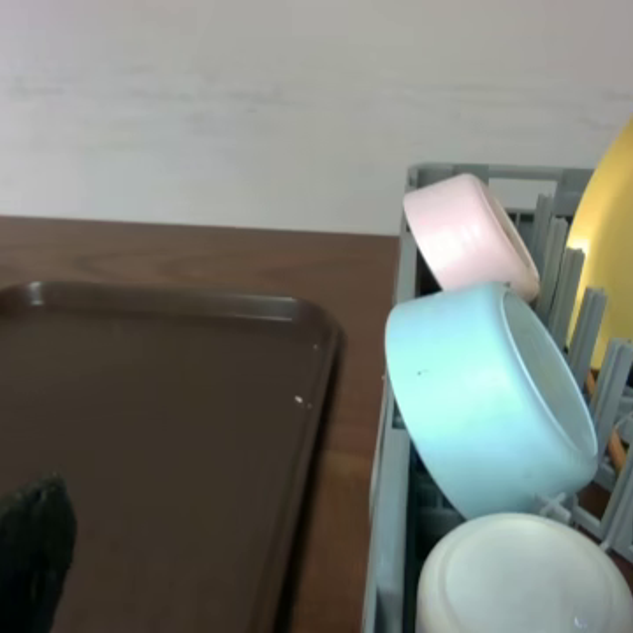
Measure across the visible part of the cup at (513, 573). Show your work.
Real size: about 5.4 cm
Edges: (421, 573), (621, 573)
Apparent size = 621 - 421 = 200 px
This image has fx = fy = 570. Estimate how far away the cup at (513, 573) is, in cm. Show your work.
Depth = focal length * real size / apparent size = 570 * 5.4 / 200 = 15.4 cm
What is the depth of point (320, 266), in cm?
55.2
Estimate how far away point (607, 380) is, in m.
0.29
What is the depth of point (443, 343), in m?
0.23
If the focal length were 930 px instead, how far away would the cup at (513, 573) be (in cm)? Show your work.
Depth = focal length * real size / apparent size = 930 * 5.4 / 200 = 25.1 cm
